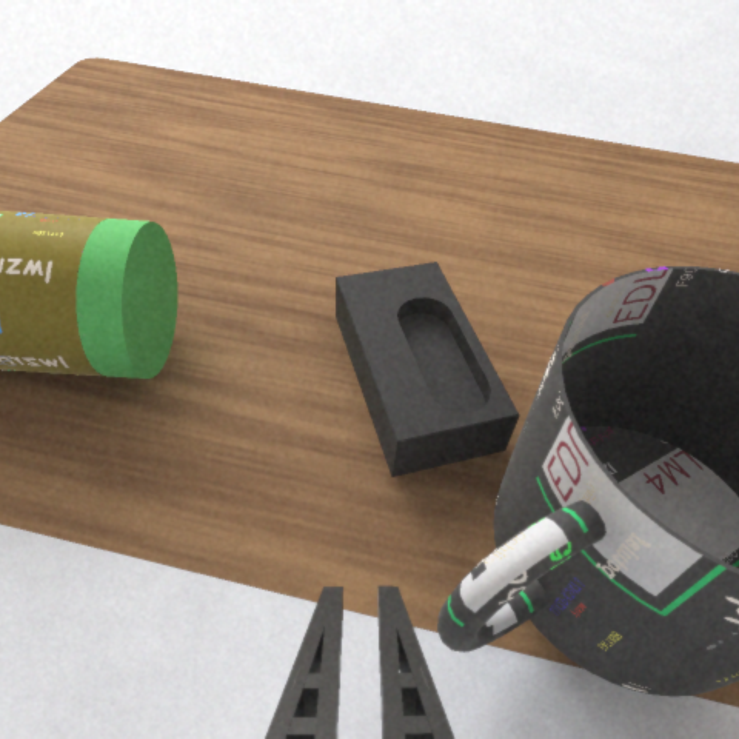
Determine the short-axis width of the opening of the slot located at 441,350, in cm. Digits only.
2

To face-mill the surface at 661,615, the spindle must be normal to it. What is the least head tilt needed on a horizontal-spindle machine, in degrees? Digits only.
0

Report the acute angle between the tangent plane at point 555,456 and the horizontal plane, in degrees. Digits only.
90

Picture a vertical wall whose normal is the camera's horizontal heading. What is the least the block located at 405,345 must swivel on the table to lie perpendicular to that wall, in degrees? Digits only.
19

